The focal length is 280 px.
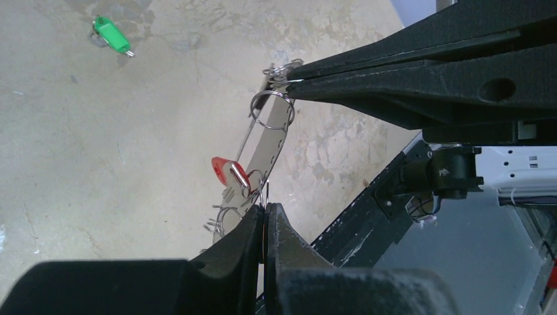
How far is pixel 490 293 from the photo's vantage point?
0.655 meters

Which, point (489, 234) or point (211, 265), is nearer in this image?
point (211, 265)

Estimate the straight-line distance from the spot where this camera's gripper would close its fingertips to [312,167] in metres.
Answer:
0.334

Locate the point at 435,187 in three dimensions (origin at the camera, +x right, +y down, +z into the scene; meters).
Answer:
(0.252, 0.045, 0.464)

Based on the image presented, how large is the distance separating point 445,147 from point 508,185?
10.0 cm

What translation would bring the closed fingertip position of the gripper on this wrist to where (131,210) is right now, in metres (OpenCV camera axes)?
(-0.178, 0.038, 0.196)

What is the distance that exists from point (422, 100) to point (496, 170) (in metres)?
0.373

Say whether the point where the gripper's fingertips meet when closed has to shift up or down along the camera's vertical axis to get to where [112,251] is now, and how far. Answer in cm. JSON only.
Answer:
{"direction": "down", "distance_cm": 8.3}

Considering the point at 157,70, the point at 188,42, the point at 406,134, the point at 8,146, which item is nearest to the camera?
the point at 8,146

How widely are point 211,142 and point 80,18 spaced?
219 millimetres

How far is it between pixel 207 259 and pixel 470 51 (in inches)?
4.35

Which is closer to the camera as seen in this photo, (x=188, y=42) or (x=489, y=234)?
(x=188, y=42)

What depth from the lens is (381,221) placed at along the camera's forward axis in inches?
20.66

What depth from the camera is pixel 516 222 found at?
753mm

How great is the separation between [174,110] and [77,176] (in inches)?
5.45

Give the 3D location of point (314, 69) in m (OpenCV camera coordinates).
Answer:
(0.014, -0.039, 0.123)

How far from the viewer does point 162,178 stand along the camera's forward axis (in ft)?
1.198

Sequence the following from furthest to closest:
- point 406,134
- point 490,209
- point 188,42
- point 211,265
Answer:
point 490,209 → point 406,134 → point 188,42 → point 211,265

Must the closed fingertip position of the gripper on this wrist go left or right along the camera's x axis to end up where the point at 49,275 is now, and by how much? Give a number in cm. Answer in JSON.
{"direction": "left", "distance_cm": 1.9}

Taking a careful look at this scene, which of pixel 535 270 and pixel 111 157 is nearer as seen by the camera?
pixel 111 157

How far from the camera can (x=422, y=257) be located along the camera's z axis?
0.561 metres

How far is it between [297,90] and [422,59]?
2.01 inches

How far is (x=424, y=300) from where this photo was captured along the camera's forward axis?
31mm

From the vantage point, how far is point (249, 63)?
44.6 centimetres

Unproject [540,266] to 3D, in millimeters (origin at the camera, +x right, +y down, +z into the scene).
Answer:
(720, 298, 779)

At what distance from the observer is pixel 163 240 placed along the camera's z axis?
357 millimetres

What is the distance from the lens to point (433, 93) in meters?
0.103
